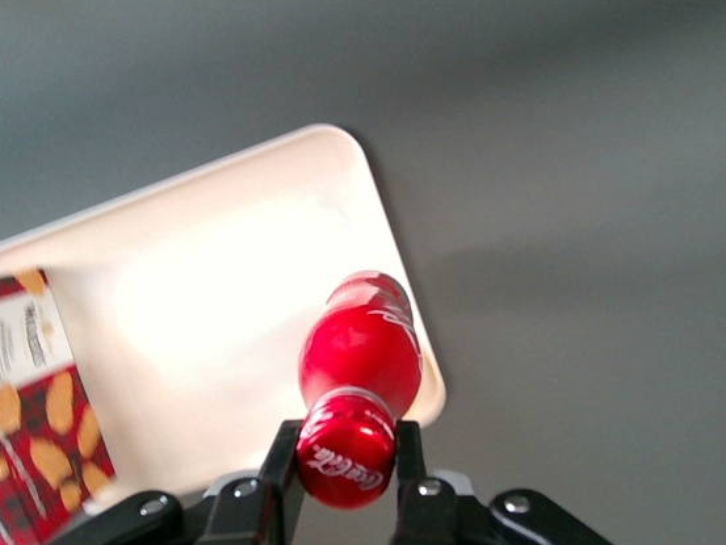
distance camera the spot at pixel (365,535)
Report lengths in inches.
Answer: The depth of the spot at pixel (365,535) is 18.2 in.
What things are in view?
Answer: A red bottle, a pale tray, a red packet with a white label, and black gripper fingers are in view on a grey surface.
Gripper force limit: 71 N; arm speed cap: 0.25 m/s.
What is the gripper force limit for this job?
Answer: The gripper force limit is 71 N.
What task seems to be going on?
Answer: Picking up or placing a bottle
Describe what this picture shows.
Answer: A black gripper is at a red bottle over a pale tray that also holds a red patterned packet, all on a plain grey surface.
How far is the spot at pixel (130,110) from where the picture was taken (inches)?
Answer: The camera is separated from the spot at pixel (130,110) by 16.5 in.
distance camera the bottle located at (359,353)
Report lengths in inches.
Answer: The bottle located at (359,353) is at a depth of 6.7 in.
